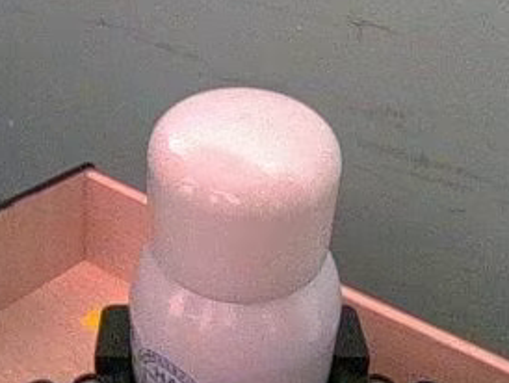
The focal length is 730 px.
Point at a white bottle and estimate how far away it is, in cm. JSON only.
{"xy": [233, 298], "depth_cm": 12.2}
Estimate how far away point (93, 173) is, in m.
0.375
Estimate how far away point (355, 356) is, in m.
0.144
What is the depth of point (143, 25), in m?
0.440
